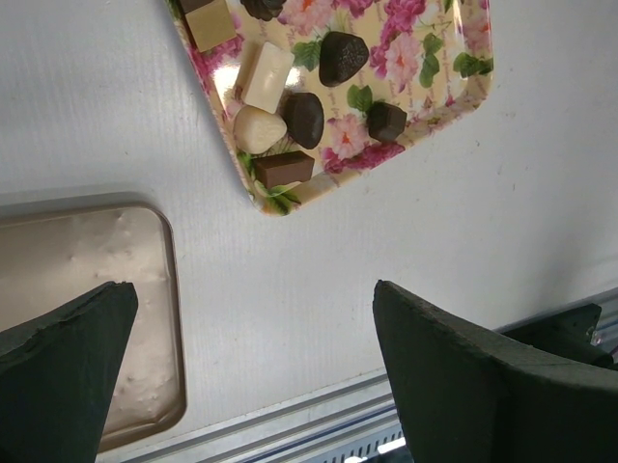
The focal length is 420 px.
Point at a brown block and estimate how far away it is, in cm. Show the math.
Pixel: (281, 169)
Edge pixels: (256, 174), (313, 164)
Size in the image = sqrt((313 - 256)^2 + (174 - 164)^2) = 58 px
True size: about 3.8 cm
Depth = focal length * true size / size in the image = 420 * 3.8 / 58 = 27.5 cm
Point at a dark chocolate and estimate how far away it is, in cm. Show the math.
Pixel: (344, 50)
Edge pixels: (341, 83), (346, 34)
Size in the image = sqrt((346 - 341)^2 + (83 - 34)^2) = 49 px
True size: about 2.9 cm
Depth = focal length * true size / size in the image = 420 * 2.9 / 49 = 24.9 cm
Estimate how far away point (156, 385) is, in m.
0.316
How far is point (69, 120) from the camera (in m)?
0.233
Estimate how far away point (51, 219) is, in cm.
24.6
